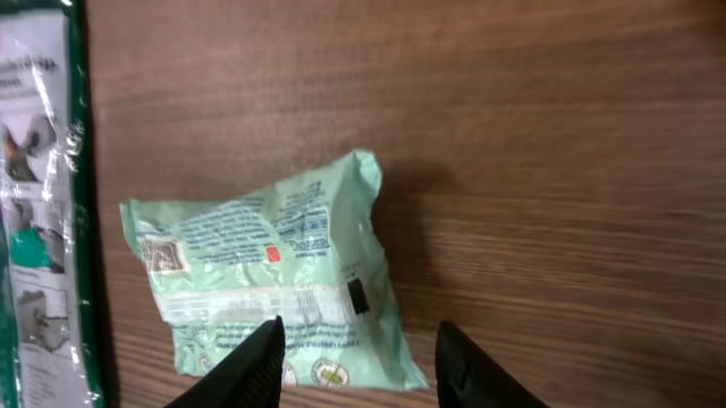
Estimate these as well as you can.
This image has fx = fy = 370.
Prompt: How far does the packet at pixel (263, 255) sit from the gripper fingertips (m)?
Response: Roughly 0.045 metres.

